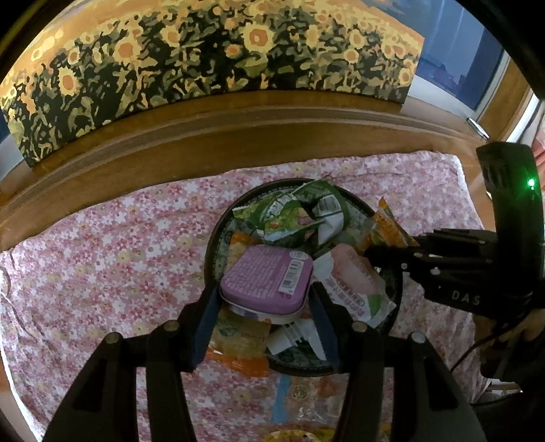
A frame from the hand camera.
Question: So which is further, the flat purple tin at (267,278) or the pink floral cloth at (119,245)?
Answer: That's the pink floral cloth.

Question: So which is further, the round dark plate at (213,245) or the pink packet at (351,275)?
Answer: That's the round dark plate.

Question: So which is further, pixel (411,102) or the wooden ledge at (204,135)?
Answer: That's pixel (411,102).

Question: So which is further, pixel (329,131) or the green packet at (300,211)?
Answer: That's pixel (329,131).

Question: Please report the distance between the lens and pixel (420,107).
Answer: It's roughly 0.23 meters from the lens.

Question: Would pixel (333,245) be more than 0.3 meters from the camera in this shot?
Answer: No

